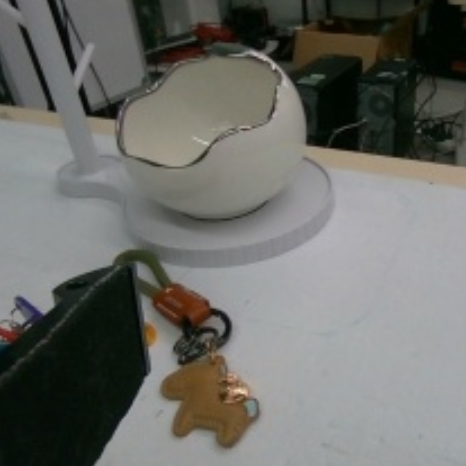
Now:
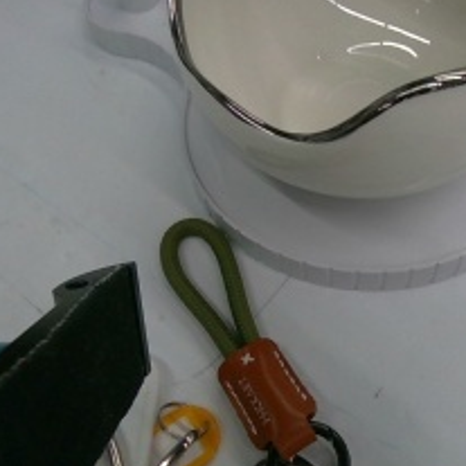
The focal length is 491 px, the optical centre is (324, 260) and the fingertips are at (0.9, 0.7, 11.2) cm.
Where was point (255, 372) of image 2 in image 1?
[173, 292]
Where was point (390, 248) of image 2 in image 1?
[245, 237]
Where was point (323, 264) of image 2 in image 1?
[209, 248]
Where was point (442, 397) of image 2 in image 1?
[283, 296]
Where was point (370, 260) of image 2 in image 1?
[235, 242]
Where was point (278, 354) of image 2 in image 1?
[186, 288]
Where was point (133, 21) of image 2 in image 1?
[88, 178]
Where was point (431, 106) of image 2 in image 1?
[238, 141]
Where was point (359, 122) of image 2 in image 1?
[207, 153]
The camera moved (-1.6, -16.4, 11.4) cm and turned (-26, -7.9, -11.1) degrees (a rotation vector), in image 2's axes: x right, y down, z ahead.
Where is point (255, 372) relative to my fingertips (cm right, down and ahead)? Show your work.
In image 1: (173, 292)
Lens distortion: small
With the camera's turn undone = (173, 292) rotated by (26, 7.9, 11.1) degrees = (254, 37)
Disparity in y = 37 - 372 = -335 px
Pixels from centre = 37 - 260 = -223 px
Depth = (focal length * move down - pixels from centre * move ahead) / disparity = (491 * (-16.4) - (-223) * 11.4) / (-335) = (-8052.4 - (-2542.2)) / (-335) = -5510.2 / (-335) = 16.4 cm
Right of the camera = (x - centre x) * depth / focal length = (255 - 324) * 16.4 / 491 = -2.3 cm
Down from the camera = (y - centre y) * depth / focal length = (372 - 260) * 16.4 / 491 = 3.7 cm
Offset = (right, down, depth) - fingertips = (-2.3, 3.7, 16.4) - (0.9, 0.7, 11.2) = (-3.2, 3.0, 5.2) cm
Would closing now pinch that exact spot? no
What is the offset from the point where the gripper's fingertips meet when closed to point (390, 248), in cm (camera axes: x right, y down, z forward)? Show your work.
In image 1: (245, 237)
Lens distortion: small
With the camera's turn undone = (245, 237) rotated by (26, 7.9, 11.1) degrees = (338, -16)
Disparity in y = -16 - 248 = -264 px
Pixels from centre = -16 - 260 = -276 px
Depth = (focal length * move down - pixels from centre * move ahead) / disparity = (491 * (-16.4) - (-276) * 11.4) / (-264) = (-8052.4 - (-3146.4)) / (-264) = -4906 / (-264) = 18.6 cm
Right of the camera = (x - centre x) * depth / focal length = (390 - 324) * 18.6 / 491 = 2.5 cm
Down from the camera = (y - centre y) * depth / focal length = (248 - 260) * 18.6 / 491 = -0.5 cm
Offset = (right, down, depth) - fingertips = (2.5, -0.5, 18.6) - (0.9, 0.7, 11.2) = (1.6, -1.2, 7.4) cm
Would closing now pinch that exact spot? no
